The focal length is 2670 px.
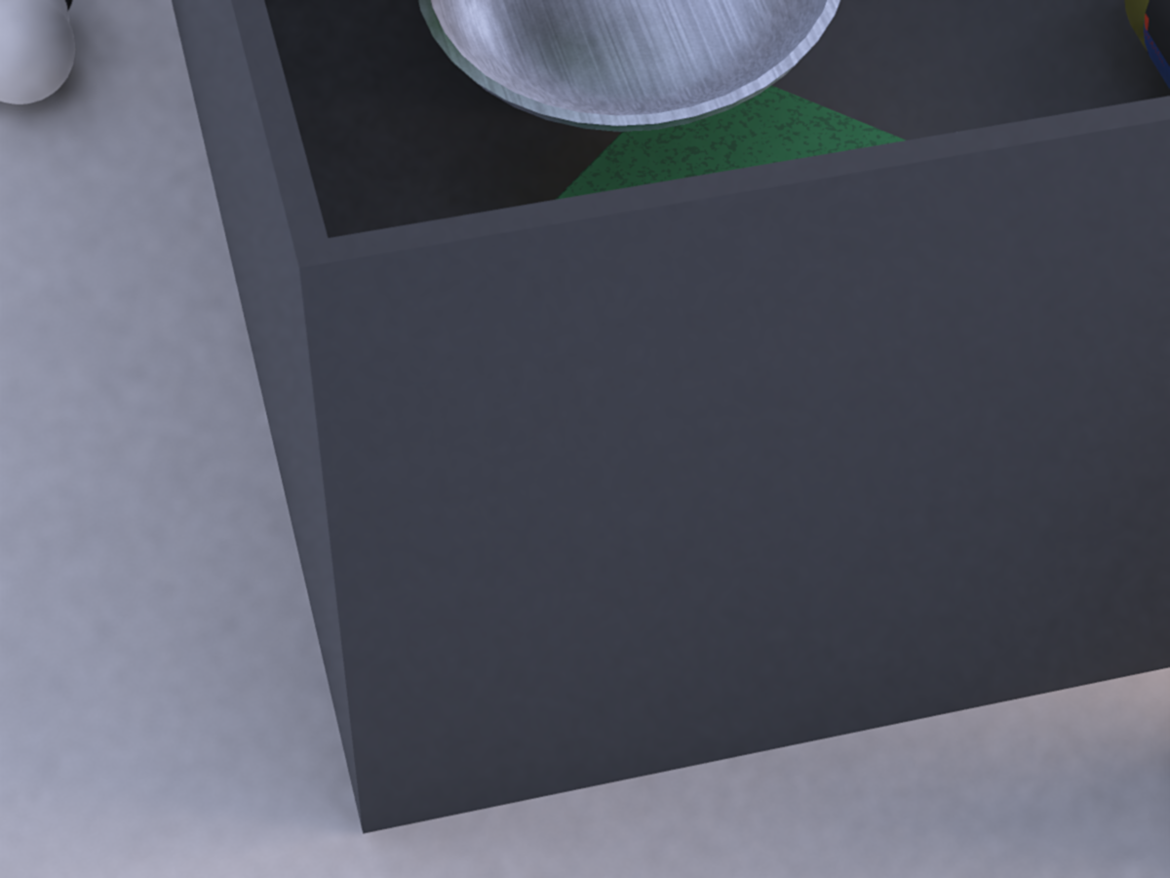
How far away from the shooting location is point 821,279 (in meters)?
0.492

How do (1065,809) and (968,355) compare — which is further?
(1065,809)

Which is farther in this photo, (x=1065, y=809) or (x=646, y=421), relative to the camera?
(x=1065, y=809)

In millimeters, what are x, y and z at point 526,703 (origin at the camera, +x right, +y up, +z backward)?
(-12, -56, -563)

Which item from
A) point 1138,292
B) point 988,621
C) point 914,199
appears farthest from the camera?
point 988,621

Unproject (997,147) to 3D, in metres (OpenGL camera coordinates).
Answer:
(0.074, 0.052, -0.479)

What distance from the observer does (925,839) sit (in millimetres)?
581

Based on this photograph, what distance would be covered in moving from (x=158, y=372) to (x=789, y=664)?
195mm

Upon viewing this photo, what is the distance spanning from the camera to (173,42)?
769 millimetres

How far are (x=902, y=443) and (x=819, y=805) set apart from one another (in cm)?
9.8

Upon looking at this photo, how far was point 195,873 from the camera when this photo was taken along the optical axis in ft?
1.889

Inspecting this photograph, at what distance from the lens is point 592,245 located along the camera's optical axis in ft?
1.546

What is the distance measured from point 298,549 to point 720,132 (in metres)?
0.156

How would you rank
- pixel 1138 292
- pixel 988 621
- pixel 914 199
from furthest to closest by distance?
1. pixel 988 621
2. pixel 1138 292
3. pixel 914 199

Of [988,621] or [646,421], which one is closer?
[646,421]

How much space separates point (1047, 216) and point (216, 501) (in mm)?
240

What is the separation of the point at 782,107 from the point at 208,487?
0.177m

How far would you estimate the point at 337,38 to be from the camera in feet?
2.510

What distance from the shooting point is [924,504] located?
548mm

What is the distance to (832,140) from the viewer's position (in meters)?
0.682

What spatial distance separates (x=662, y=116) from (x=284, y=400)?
11.8 centimetres

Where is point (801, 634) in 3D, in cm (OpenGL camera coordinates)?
(4.6, -4.2, -56.9)

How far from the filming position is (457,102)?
0.745m
